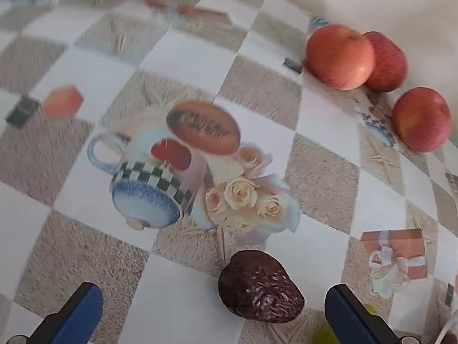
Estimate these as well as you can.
the dark brown wrinkled fruit at (255, 287), width
In cm, please.
Answer:
3.4 cm.
Depth reading at the dark brown wrinkled fruit at (255, 287) in cm?
Answer:
12.6 cm.
